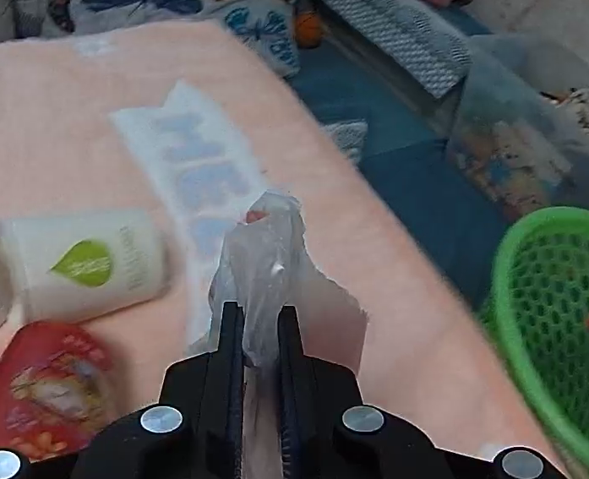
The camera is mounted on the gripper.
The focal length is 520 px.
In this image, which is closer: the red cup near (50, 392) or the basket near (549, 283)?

The red cup.

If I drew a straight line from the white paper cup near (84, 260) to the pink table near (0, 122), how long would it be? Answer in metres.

Approximately 0.221m.

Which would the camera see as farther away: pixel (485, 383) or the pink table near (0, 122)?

The pink table near (0, 122).

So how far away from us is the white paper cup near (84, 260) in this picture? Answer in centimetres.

Approximately 24.3cm.

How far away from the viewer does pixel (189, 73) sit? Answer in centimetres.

Approximately 47.8cm.

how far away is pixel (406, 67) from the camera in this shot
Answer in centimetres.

Approximately 106.1cm.

